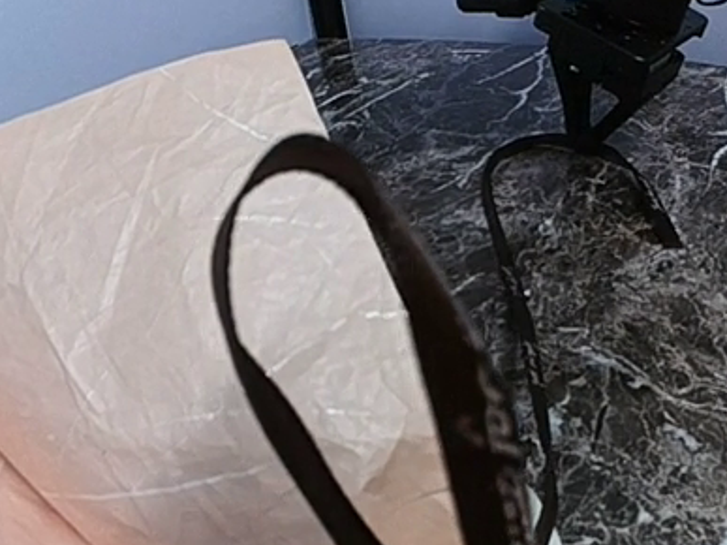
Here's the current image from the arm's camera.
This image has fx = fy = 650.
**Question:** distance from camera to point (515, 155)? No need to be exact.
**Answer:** 40 centimetres.

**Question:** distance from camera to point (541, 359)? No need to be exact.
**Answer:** 25 centimetres.

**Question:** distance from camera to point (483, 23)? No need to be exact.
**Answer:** 68 centimetres.

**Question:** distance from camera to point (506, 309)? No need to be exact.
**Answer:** 28 centimetres.

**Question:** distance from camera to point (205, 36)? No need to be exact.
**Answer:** 65 centimetres.

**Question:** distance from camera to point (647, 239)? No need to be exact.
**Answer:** 30 centimetres.

